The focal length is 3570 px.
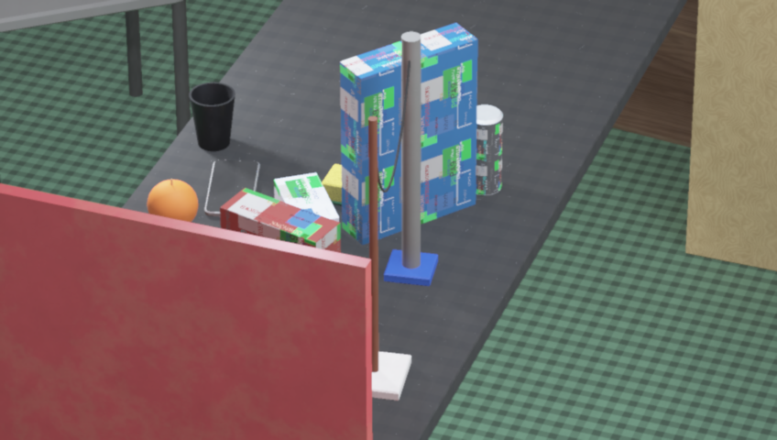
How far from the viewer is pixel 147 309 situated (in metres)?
4.622

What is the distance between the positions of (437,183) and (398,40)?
52.6cm

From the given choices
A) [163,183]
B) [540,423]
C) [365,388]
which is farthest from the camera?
[540,423]

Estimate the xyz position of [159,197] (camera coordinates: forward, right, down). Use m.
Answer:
(5.272, -0.338, -0.033)

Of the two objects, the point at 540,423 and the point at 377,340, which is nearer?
the point at 377,340

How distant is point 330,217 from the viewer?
5189mm

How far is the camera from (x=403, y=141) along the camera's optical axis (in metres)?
5.080

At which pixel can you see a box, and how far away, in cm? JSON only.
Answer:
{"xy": [438, 130], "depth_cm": 524.8}

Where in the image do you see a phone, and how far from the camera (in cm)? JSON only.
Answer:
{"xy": [229, 182], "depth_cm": 540.1}

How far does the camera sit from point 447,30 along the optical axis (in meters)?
5.224

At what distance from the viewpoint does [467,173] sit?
5.324 meters

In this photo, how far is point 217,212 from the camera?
5335 mm

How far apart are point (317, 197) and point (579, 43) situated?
712 mm

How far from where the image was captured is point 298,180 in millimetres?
5273

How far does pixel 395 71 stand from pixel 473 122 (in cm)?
19.1

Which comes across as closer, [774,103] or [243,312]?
[243,312]

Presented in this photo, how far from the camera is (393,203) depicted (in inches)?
207.37

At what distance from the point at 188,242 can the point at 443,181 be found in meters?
0.840

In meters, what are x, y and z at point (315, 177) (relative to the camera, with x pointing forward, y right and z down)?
(5.279, -0.108, -0.063)
